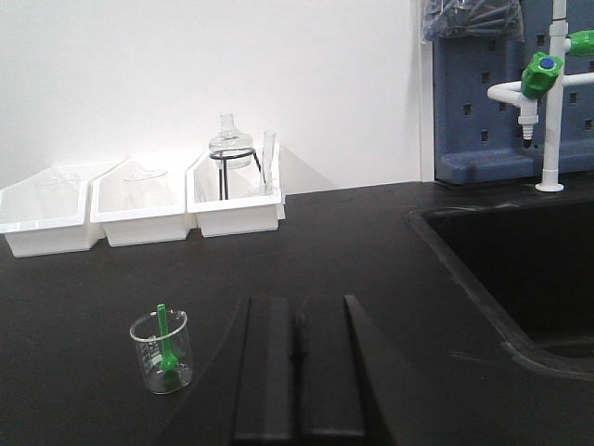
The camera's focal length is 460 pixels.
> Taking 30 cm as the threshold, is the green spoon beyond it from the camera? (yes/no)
yes
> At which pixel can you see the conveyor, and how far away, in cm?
I'd need a view that shows the conveyor, and this one doesn't.
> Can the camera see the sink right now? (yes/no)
yes
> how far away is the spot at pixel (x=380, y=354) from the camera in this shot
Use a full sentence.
The depth of the spot at pixel (x=380, y=354) is 9.1 cm.
